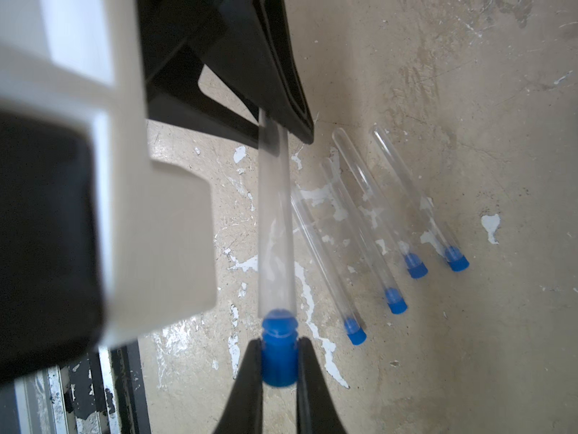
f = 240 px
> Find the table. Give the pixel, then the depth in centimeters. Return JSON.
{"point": [456, 357], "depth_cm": 26.3}
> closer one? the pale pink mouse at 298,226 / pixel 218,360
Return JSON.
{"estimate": null}
